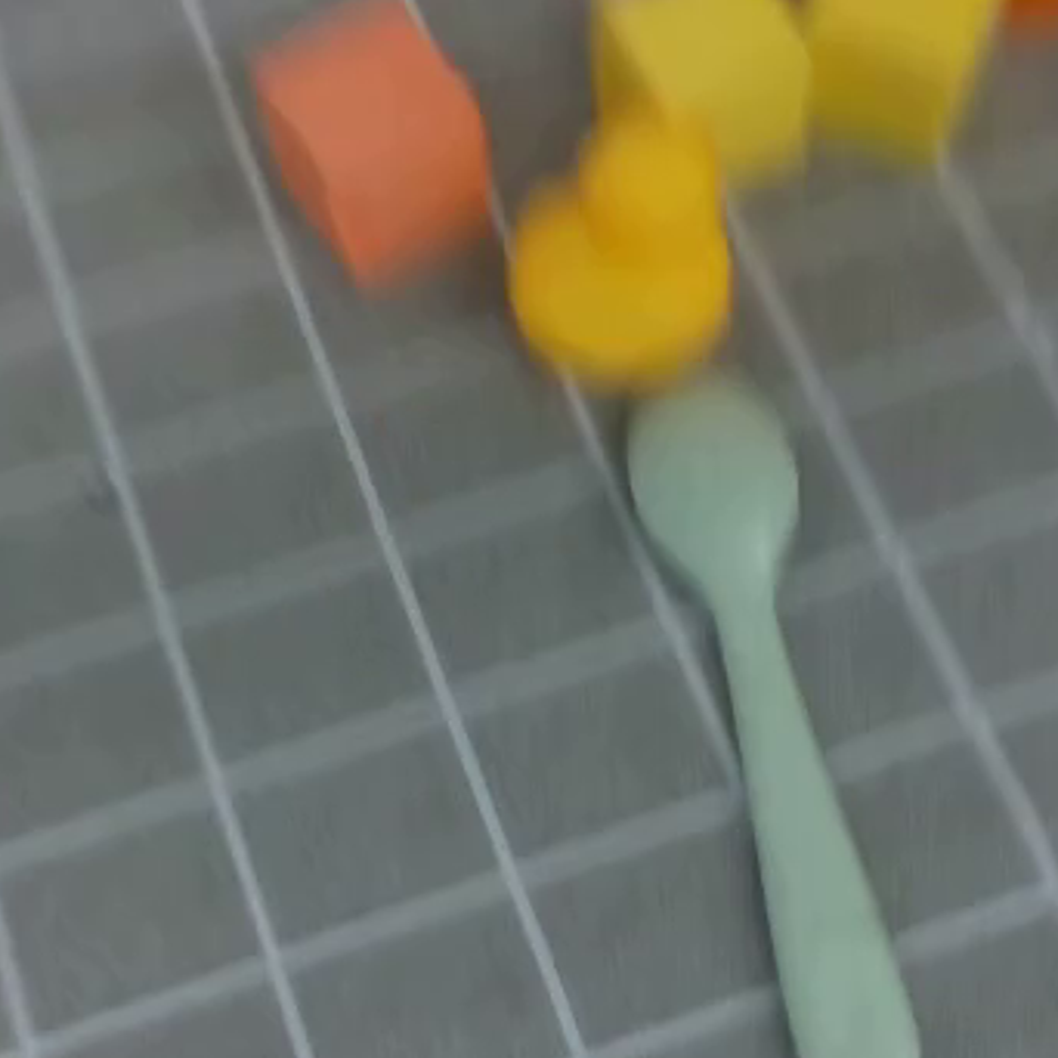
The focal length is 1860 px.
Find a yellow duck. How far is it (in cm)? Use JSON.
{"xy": [620, 258], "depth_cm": 40.4}
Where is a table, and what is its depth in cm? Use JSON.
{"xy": [1, 920], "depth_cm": 38.3}
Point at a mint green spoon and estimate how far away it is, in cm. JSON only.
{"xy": [771, 750], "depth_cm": 38.4}
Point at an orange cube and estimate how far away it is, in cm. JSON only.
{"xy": [369, 131], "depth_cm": 40.5}
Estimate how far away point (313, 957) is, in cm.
37.6
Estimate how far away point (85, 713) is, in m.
0.398
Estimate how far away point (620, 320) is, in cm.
40.7
